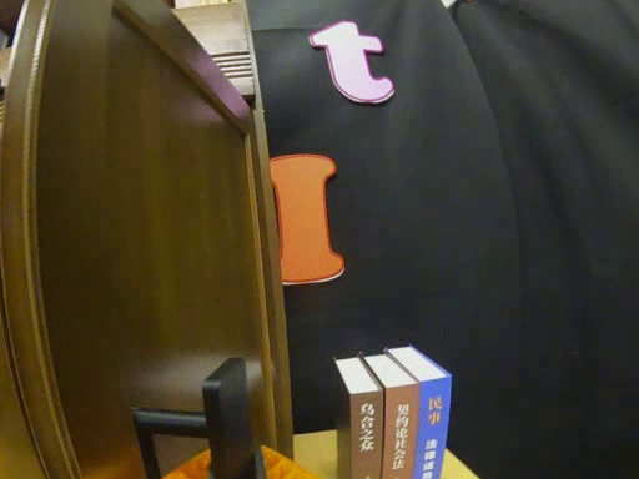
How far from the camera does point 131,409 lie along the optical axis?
127 mm

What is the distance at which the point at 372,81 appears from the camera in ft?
3.143

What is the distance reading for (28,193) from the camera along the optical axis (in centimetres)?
9.2

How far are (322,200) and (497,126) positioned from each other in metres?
0.571

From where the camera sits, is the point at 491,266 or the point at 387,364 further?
the point at 491,266

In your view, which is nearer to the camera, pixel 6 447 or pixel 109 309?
pixel 109 309

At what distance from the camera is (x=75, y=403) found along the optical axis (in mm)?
97

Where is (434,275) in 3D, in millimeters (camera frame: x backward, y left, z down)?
(-924, -279, 90)

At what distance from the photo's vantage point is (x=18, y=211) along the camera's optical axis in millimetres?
91

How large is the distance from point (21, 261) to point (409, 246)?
88.4 cm

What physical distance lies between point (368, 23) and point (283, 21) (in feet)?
0.808

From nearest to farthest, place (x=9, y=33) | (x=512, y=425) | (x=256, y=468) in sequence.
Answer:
(x=256, y=468) < (x=9, y=33) < (x=512, y=425)

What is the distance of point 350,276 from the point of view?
35.22 inches

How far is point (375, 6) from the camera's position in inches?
39.80

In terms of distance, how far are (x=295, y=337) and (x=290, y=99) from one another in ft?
2.066

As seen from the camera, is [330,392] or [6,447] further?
[330,392]

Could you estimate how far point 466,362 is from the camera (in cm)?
91.0

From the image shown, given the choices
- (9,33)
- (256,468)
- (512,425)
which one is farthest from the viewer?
(512,425)

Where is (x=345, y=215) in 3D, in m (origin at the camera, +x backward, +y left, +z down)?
(-0.905, -0.060, -0.062)

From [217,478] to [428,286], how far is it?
34.33 inches

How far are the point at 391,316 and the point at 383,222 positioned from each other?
0.242 m

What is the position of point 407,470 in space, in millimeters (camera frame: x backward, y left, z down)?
(-413, -129, 316)

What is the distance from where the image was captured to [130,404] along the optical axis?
127 millimetres
